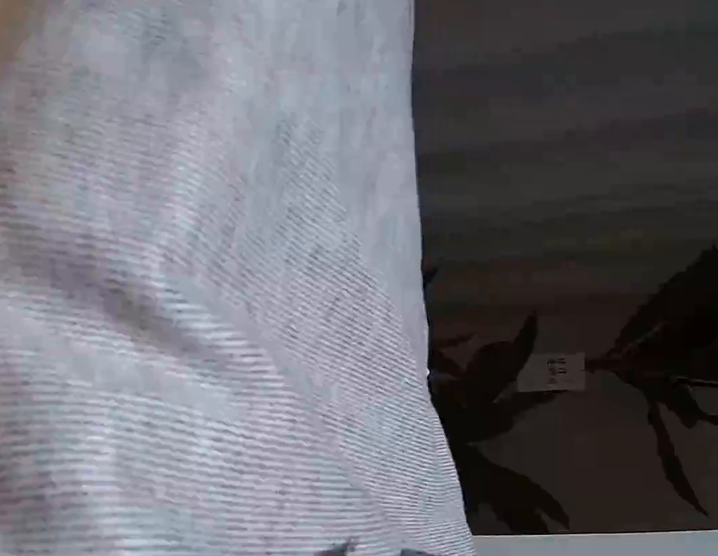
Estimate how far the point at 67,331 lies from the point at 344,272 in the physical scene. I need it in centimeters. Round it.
6 cm.
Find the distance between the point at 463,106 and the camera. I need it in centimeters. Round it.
114 cm.
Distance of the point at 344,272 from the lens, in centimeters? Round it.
13 cm.
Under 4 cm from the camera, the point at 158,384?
No.
